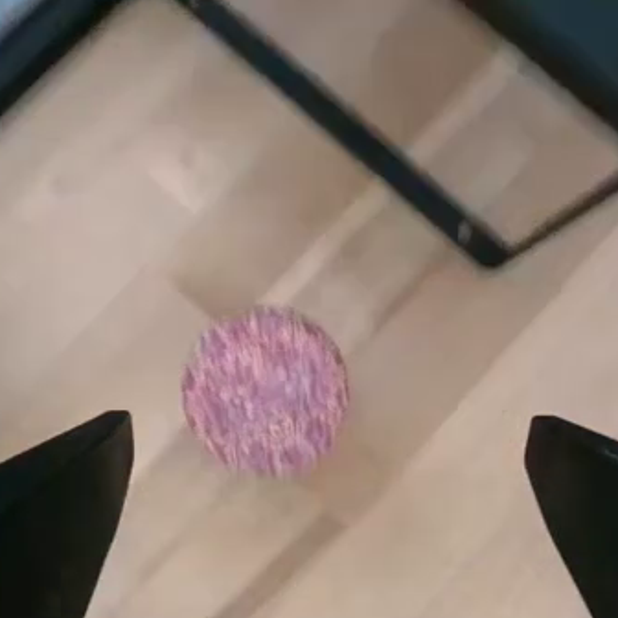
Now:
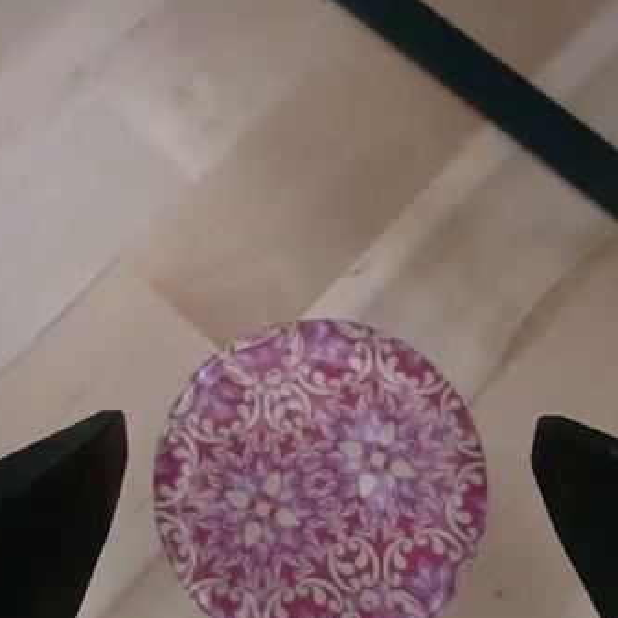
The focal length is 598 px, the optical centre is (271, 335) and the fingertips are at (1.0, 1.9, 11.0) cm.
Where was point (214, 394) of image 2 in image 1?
[210, 352]
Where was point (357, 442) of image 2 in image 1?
[286, 381]
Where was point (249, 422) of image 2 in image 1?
[230, 369]
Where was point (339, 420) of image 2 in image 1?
[278, 369]
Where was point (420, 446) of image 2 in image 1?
[317, 380]
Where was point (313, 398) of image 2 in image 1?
[264, 356]
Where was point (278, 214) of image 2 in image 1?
[248, 234]
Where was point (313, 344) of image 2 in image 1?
[262, 325]
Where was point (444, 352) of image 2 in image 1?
[341, 323]
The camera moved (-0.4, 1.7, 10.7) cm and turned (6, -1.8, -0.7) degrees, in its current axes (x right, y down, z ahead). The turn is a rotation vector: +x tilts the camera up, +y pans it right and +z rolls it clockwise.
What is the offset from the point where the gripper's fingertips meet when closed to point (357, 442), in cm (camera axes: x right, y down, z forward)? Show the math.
Match in image 1: (286, 381)
Lens distortion: small
With the camera's turn undone = (286, 381) rotated by (-6, 1.8, 0.7) degrees = (304, 445)
Parallax in x = 304 - 357 = -53 px
Pixels from centre = 304 - 271 = 33 px
Depth = (focal length * move right - pixels from centre * move ahead) / parallax = (598 * (-0.4) - 33 * 10.7) / (-53) = (-239.2 - 353.1) / (-53) = -592.3 / (-53) = 11.2 cm
Right of the camera = (x - centre x) * depth / focal length = (357 - 271) * 11.2 / 598 = 1.6 cm
Down from the camera = (y - centre y) * depth / focal length = (442 - 335) * 11.2 / 598 = 2.0 cm
Offset = (right, down, depth) - fingertips = (1.6, 2.0, 11.2) - (1.0, 1.9, 11.0) = (0.6, 0.1, 0.2) cm
Would the fingertips close on that exact spot? yes
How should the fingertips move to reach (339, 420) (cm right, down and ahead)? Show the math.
Match in image 1: (278, 369)
Lens distortion: small
With the camera's turn undone = (278, 369) rotated by (-6, 1.8, 0.7) degrees = (296, 433)
Parallax in x = 296 - 339 = -43 px
Pixels from centre = 296 - 271 = 25 px
Depth = (focal length * move right - pixels from centre * move ahead) / parallax = (598 * (-0.4) - 25 * 10.7) / (-43) = (-239.2 - 267.5) / (-43) = -506.7 / (-43) = 11.8 cm
Right of the camera = (x - centre x) * depth / focal length = (339 - 271) * 11.8 / 598 = 1.3 cm
Down from the camera = (y - centre y) * depth / focal length = (420 - 335) * 11.8 / 598 = 1.7 cm
Offset = (right, down, depth) - fingertips = (1.3, 1.7, 11.8) - (1.0, 1.9, 11.0) = (0.3, -0.2, 0.8) cm
Would the fingertips close on that exact spot? maybe
